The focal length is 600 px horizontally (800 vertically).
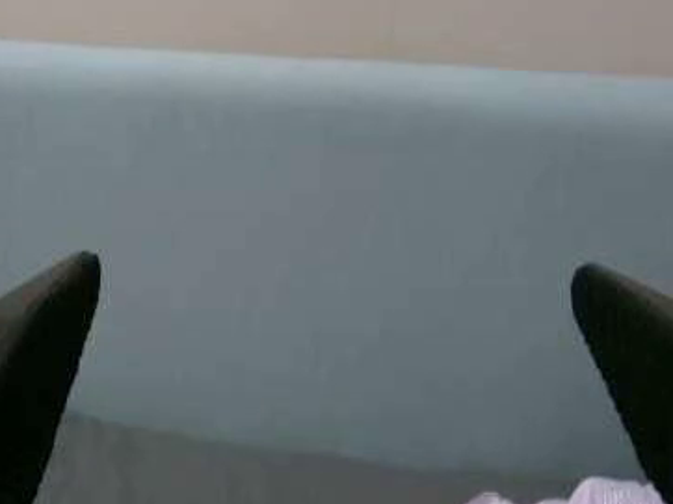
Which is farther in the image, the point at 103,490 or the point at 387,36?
the point at 387,36

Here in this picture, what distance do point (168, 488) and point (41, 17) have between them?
1.880 ft

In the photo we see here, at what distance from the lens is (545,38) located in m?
0.848

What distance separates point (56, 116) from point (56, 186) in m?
0.068

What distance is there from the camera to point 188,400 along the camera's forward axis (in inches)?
31.42

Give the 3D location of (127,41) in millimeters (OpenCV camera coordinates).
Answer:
(-308, -231, 872)

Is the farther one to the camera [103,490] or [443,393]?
[443,393]

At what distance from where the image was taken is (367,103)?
2.435ft

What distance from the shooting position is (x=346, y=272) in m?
0.762

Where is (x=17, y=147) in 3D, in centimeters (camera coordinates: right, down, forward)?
(-41.9, -10.3, 76.3)

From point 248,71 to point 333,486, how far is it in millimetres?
390

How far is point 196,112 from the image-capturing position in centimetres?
74.6

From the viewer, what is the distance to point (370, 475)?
0.709m

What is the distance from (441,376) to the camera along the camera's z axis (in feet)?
2.542

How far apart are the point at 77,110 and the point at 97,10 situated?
173mm

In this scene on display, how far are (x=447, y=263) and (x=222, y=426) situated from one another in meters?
0.335

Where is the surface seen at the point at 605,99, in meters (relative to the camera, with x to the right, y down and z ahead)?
(0.311, -0.134, 0.744)

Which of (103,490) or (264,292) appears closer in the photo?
(103,490)

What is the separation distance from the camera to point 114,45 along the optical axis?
2.864ft

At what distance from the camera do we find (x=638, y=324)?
11.3cm

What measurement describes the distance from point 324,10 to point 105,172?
0.342 m
